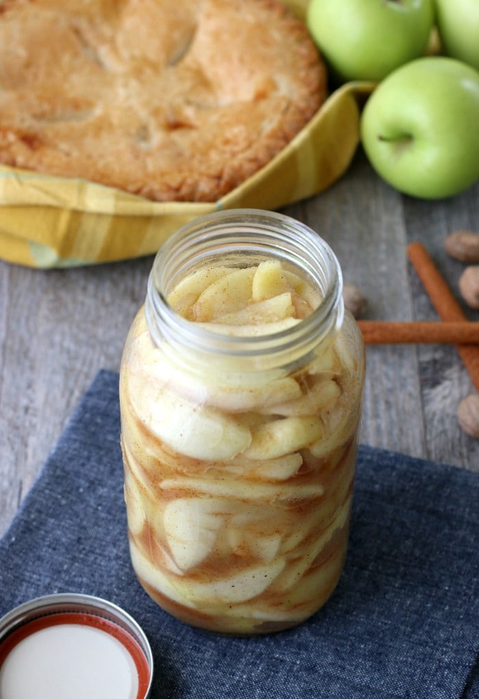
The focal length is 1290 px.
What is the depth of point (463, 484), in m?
0.610
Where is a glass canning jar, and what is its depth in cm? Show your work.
Position in the image: (242, 423)
Edges: (235, 632), (249, 210)
Size in the image = √((249 - 235)² + (632 - 210)²) = 422 px
Actual size ≈ 16.3 cm
Depth = focal length × actual size / size in the image = 1290 × 16.3 / 422 = 49.8 cm
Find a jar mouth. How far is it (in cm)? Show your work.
Position in the image: (235, 248)
Edges: (148, 282), (341, 276)
Size in the image = √((341 - 148)² + (282 - 276)²) = 193 px
Actual size ≈ 7.4 cm
Depth = focal length × actual size / size in the image = 1290 × 7.4 / 193 = 49.5 cm
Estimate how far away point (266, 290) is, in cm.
49.6
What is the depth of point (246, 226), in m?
0.510
